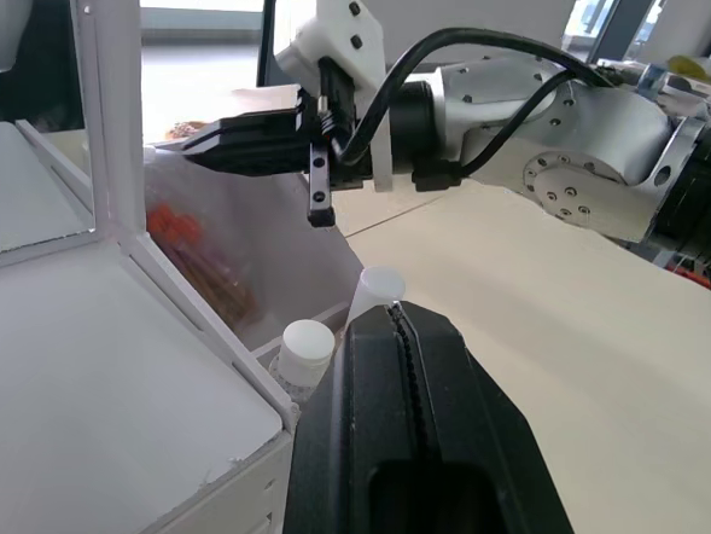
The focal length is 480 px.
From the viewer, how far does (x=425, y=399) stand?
6.6cm

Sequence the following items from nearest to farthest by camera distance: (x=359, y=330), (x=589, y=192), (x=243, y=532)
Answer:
(x=359, y=330) → (x=243, y=532) → (x=589, y=192)

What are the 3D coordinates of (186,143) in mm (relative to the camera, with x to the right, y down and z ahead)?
(-94, -69, 263)

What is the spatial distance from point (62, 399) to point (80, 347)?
0.074 feet

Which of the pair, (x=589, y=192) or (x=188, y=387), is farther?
(x=589, y=192)

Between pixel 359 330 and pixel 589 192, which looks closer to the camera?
pixel 359 330

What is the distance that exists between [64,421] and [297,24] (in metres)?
0.170

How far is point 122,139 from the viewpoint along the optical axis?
0.585ft

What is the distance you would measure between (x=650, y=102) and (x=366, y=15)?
135 mm

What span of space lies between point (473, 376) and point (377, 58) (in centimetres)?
19.0

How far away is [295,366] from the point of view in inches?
7.97

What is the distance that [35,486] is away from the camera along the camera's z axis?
5.09 inches

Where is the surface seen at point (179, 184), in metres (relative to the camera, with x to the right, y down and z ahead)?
(-0.102, -0.048, 0.275)

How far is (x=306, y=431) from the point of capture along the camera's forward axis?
0.065m

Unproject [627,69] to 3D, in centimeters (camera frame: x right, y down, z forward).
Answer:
(14.0, -10.1, 24.5)

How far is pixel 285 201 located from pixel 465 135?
0.110 metres

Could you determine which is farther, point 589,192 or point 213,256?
point 213,256

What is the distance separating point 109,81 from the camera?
165 mm

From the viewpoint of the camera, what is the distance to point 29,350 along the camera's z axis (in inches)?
6.42

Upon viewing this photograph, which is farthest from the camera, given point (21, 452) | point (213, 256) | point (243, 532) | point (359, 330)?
point (213, 256)

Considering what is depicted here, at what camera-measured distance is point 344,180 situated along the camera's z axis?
0.829 feet

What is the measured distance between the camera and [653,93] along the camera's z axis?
0.729 ft

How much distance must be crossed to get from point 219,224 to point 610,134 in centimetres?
22.2
